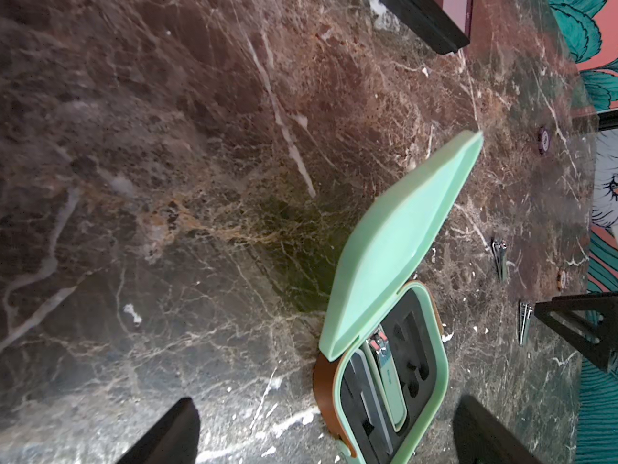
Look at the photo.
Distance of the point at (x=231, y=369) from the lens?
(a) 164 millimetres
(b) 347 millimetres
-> a
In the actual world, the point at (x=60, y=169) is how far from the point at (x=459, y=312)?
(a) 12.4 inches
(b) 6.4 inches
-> a
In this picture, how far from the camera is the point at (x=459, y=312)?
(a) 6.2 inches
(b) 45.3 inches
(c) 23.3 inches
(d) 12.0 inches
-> d
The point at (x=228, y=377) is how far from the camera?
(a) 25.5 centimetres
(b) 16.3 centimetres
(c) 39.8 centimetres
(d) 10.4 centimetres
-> b
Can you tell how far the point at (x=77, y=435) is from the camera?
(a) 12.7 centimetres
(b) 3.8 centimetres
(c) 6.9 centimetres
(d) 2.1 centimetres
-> a
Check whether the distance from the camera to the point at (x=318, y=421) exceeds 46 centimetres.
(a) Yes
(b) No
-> b
